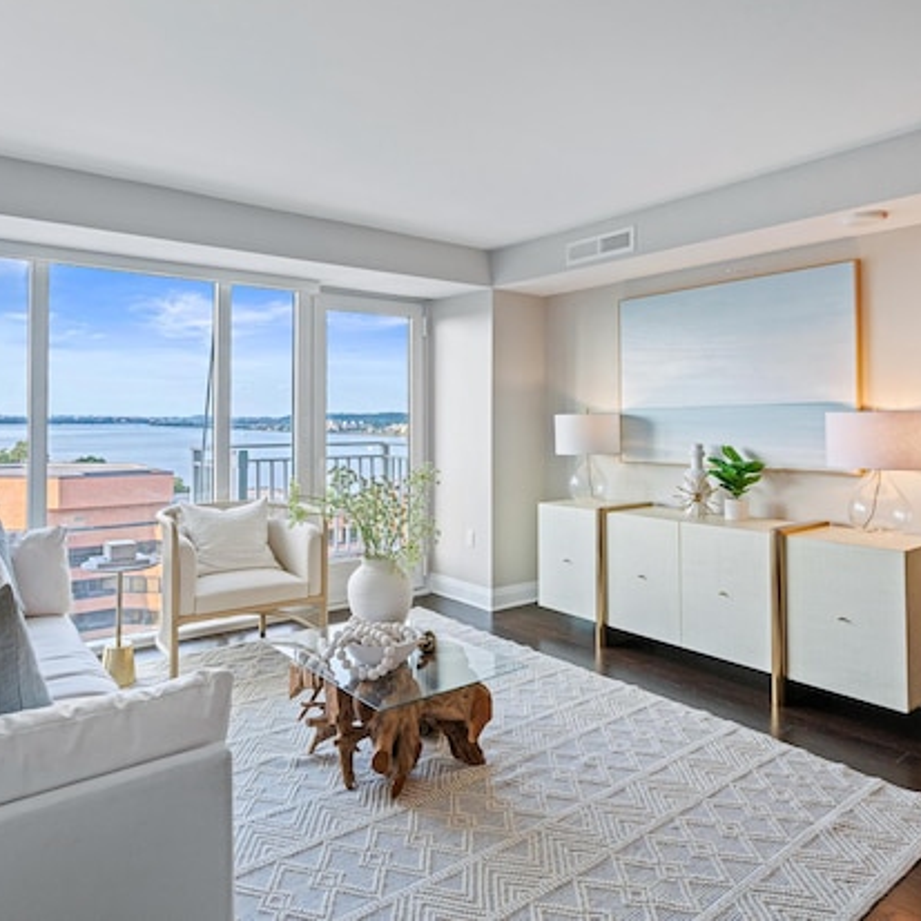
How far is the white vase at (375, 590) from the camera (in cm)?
304.1
